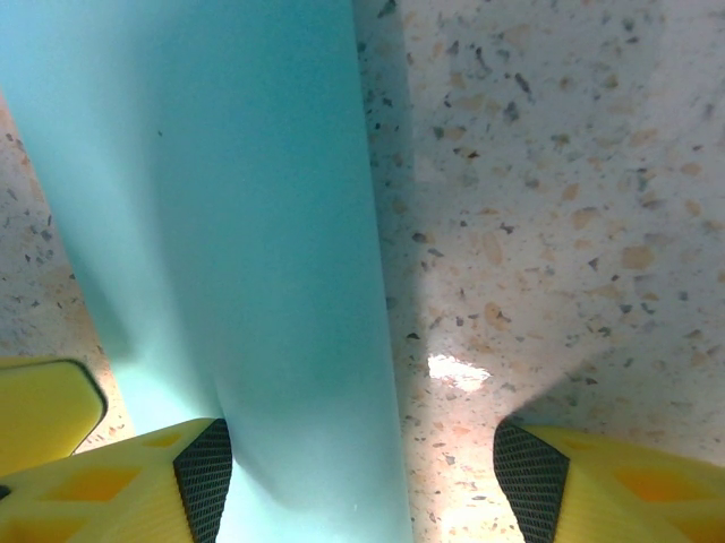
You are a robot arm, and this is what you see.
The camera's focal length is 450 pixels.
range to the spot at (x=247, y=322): 3.6 inches.
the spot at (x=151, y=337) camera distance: 4.2 inches.
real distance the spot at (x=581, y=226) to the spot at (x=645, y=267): 0.5 inches.
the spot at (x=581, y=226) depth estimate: 2.7 inches.
